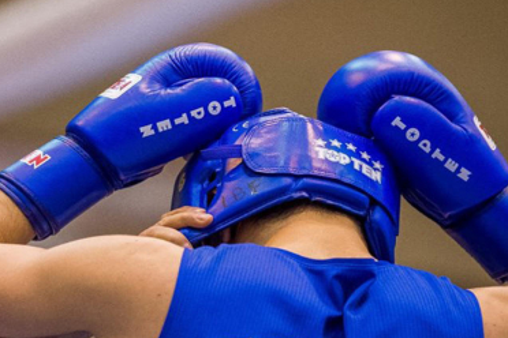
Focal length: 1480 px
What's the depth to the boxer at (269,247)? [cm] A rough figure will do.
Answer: 146 centimeters.
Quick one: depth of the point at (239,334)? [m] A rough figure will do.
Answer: It's about 1.35 meters away.
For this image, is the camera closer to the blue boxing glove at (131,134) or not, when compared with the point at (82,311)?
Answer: no
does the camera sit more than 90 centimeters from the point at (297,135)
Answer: yes
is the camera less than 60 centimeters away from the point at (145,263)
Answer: no
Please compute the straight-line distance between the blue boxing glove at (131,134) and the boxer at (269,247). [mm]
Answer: Close to 241 millimeters.
